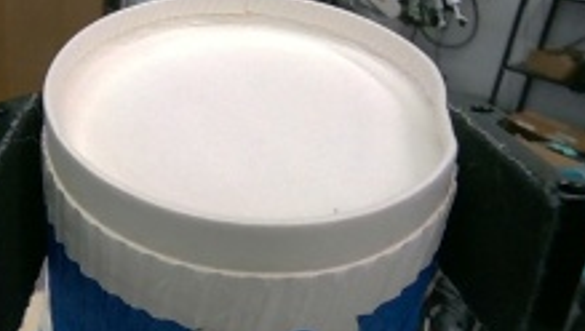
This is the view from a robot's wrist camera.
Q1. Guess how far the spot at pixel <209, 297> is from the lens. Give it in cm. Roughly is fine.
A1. Roughly 7 cm.

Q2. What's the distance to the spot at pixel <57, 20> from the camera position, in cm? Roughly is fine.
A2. Roughly 182 cm.

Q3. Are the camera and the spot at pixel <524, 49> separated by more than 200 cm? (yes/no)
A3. yes

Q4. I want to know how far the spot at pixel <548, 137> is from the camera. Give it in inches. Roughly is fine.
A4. I'd say 108 in.

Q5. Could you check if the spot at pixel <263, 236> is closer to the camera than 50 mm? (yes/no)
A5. no

